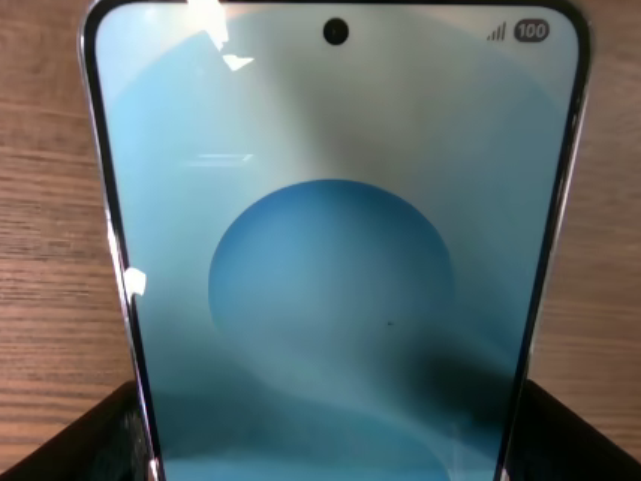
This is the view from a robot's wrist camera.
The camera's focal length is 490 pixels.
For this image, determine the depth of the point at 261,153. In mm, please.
73 millimeters.
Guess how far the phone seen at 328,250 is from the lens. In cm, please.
7.8 centimeters.
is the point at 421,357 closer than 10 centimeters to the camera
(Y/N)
Y.
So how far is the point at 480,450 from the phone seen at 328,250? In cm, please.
5.0 centimeters.
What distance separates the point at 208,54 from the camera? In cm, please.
6.7 centimeters.
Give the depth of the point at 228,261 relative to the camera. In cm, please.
7.9 centimeters.
